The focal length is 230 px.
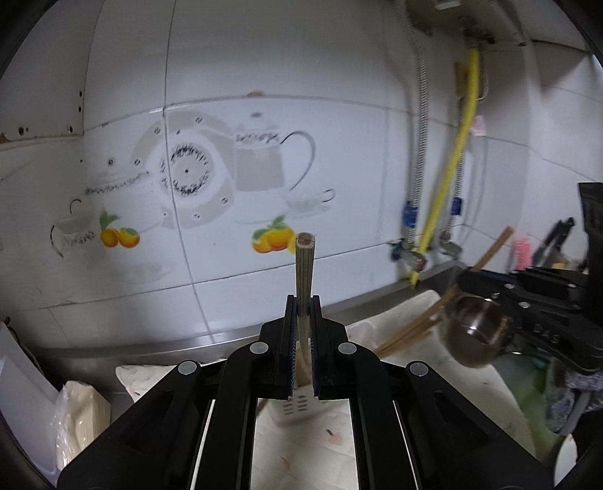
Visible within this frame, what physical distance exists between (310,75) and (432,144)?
0.913 feet

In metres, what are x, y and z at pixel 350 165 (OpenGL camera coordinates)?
(0.073, 0.120, -0.339)

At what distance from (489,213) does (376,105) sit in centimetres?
40.2

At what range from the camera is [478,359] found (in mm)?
340

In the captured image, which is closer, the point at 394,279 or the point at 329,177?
the point at 329,177

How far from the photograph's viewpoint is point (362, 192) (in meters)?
0.368

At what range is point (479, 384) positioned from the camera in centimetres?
31.7

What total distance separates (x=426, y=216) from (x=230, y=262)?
0.405 m

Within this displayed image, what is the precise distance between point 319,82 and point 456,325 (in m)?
0.519

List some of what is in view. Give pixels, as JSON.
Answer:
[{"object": "cream cloth", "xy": [328, 444]}, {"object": "pale wooden chopstick", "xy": [305, 271]}]

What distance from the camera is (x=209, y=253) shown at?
31.1 centimetres

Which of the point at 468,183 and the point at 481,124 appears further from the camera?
the point at 468,183

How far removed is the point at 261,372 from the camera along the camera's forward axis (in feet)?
0.240

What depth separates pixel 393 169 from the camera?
37.2 cm

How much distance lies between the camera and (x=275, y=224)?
1.094 ft

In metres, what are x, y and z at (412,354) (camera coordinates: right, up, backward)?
(0.241, -0.248, -0.433)

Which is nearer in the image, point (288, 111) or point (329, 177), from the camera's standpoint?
point (288, 111)

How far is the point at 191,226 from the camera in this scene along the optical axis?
11.26 inches
